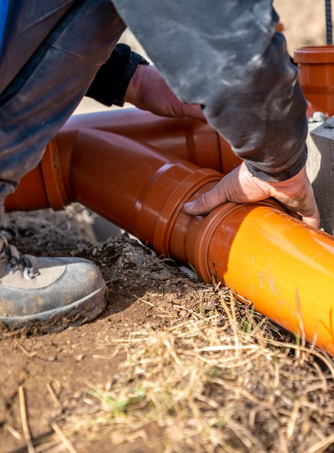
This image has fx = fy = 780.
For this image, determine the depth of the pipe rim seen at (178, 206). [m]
Around 0.987 meters.

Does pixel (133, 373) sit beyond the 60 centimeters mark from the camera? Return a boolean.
True

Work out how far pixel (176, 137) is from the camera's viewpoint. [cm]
Around 110.9 centimeters.

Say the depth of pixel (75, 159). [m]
Around 1.070 meters.

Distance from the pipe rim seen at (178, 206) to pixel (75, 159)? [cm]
Around 17.6 centimeters.

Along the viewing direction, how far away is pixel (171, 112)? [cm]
Around 106.1 centimeters.

